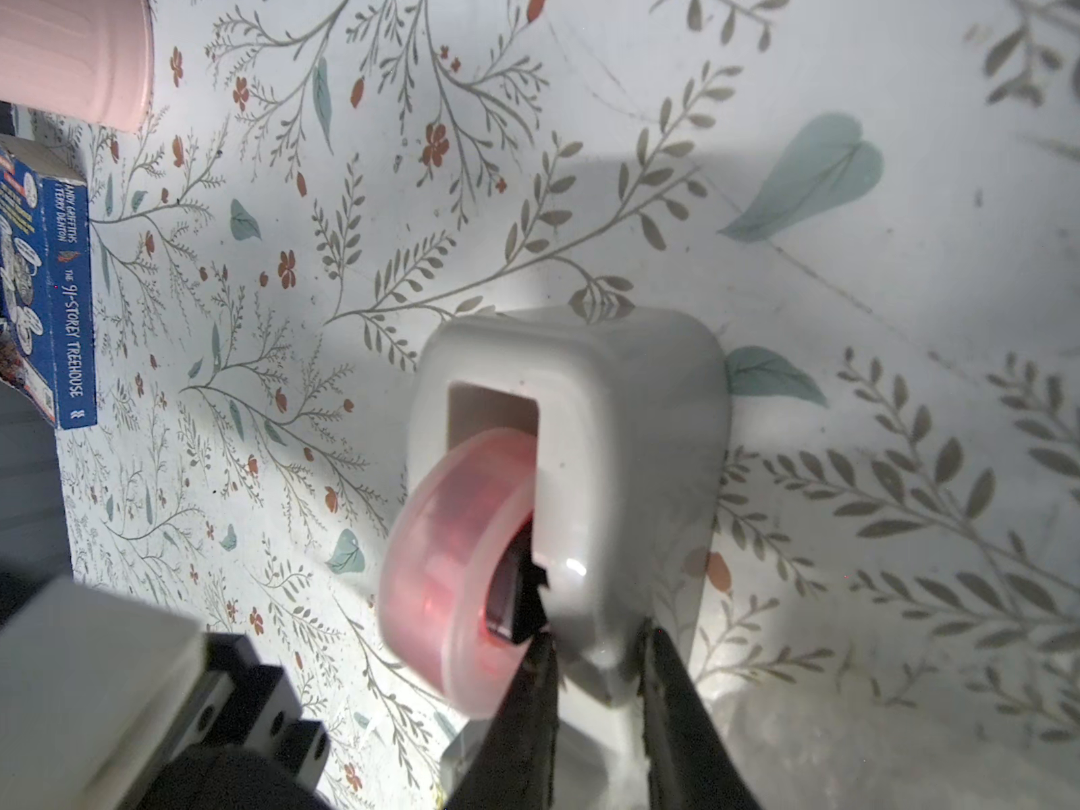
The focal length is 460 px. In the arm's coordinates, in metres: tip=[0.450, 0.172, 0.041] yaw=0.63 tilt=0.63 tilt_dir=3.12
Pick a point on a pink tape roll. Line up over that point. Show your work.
Pink tape roll: at (456, 576)
Where the gripper would land: (608, 657)
Offset right in the picture: about -0.015 m
Offset up in the picture: about 0.023 m
Picture right, in the arm's axes = (cos(yaw), sin(yaw)) = (cos(0.63), sin(0.63)) = (0.808, 0.589)
Picture up, in the arm's axes = (-sin(yaw), cos(yaw)) = (-0.589, 0.808)
Move = offset right * picture right + offset up * picture up = -0.015 * (0.808, 0.589) + 0.023 * (-0.589, 0.808) = (-0.026, 0.010) m
Goal = tip + move = (0.450, 0.172) + (-0.026, 0.010) = (0.424, 0.182) m
Distance to move = sqrt((-0.026)^2 + 0.010^2) = 0.028 m
Lined up before the move (within 0.02 m)? 0.028 >= 0.02, so no
